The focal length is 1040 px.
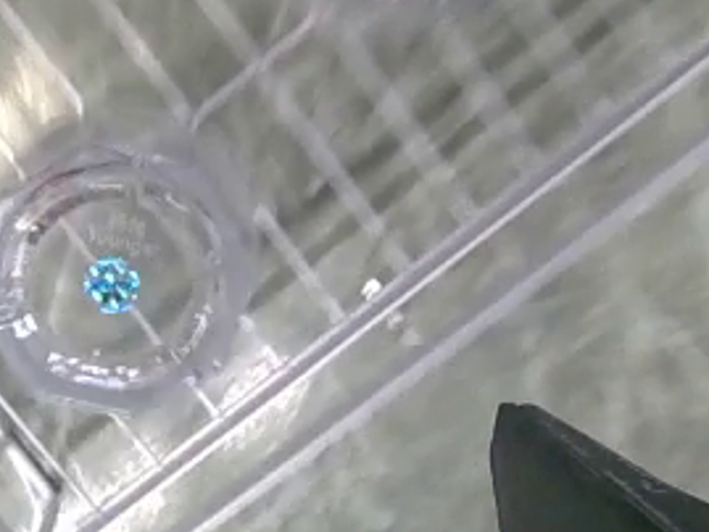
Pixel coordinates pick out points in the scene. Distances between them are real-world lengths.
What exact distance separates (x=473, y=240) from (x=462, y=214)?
0.01m

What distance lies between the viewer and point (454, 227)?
0.39 meters

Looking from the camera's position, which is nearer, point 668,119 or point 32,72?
point 32,72

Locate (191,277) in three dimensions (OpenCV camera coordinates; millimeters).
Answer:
(-61, 4, 377)

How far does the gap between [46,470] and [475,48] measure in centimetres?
22.3

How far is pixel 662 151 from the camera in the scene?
40.0 centimetres

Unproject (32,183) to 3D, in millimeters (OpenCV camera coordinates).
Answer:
(-115, -30, 360)

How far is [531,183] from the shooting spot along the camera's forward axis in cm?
39.3

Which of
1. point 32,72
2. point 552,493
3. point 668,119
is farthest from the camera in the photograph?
point 668,119

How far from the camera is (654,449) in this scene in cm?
42.3

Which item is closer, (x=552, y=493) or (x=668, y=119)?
(x=552, y=493)

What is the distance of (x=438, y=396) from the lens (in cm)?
40.3

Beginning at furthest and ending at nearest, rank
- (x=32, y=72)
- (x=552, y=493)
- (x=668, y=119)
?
(x=668, y=119), (x=32, y=72), (x=552, y=493)

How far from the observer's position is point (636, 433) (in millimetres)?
420

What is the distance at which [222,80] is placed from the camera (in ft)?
1.20

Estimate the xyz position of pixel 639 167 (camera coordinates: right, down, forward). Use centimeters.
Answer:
(10.5, -3.7, 40.0)

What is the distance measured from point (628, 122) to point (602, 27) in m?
0.04

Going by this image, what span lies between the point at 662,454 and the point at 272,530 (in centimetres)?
15.9

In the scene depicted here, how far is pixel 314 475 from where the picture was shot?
399 millimetres

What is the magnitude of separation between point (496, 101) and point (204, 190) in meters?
0.11

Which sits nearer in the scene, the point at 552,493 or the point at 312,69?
the point at 552,493

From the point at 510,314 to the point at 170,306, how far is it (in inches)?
5.08

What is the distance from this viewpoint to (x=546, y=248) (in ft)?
1.31
